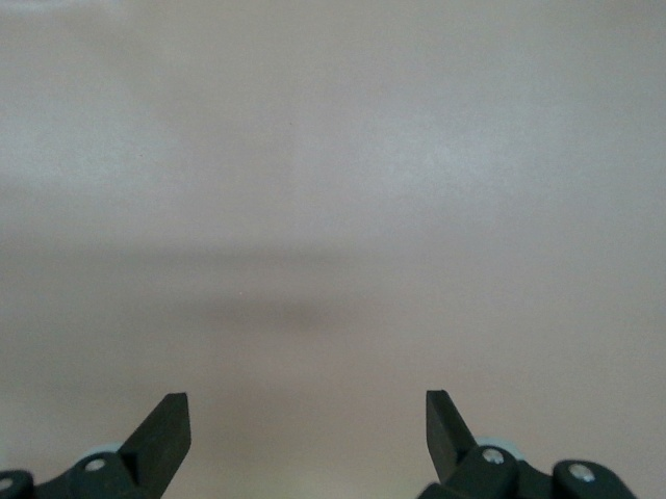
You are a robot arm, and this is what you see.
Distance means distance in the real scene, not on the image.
Between point <381, 367> and point <494, 439>, the distance is 21cm.
Seen from the camera, point <381, 367> lies at a depth of 64cm.
Point <171, 376> sits 68cm from the camera.
The distance between the lens and point <108, 425> is 70cm.
